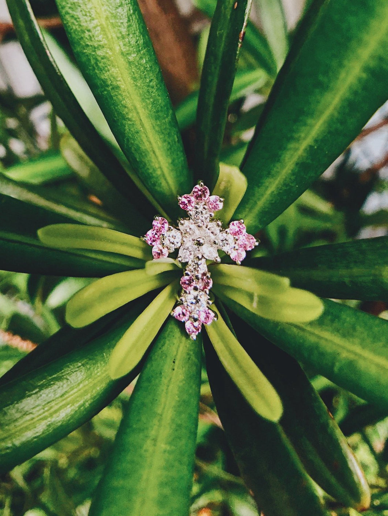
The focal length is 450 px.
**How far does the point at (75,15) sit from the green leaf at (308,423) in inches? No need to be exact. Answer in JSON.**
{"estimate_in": 4}

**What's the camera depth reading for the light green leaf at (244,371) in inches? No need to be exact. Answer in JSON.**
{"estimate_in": 4}

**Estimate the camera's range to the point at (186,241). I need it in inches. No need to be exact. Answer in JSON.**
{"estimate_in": 4}

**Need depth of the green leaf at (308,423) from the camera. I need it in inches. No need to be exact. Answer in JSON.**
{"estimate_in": 4}

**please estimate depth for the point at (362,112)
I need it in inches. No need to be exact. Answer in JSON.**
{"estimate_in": 4}

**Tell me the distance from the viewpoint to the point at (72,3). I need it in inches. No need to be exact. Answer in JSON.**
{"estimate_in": 4}

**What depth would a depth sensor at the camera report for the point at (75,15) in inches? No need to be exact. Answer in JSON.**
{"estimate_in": 4}

